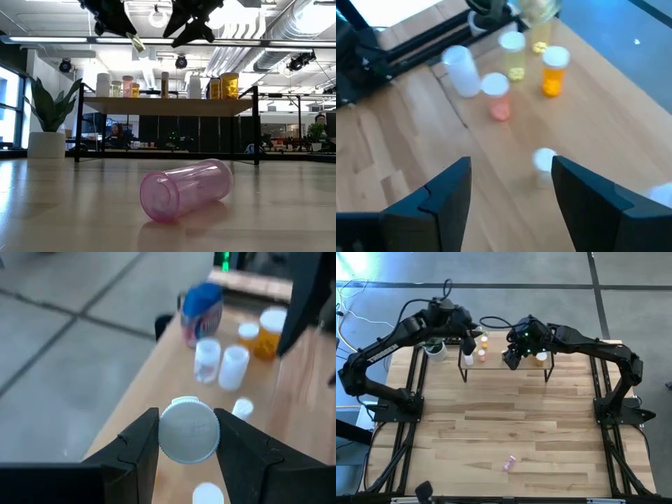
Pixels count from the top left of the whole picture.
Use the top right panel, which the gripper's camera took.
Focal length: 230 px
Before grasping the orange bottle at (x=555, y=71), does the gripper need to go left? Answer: no
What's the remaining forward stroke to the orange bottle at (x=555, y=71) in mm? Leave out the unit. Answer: 141
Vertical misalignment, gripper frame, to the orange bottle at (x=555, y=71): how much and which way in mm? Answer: 27 up
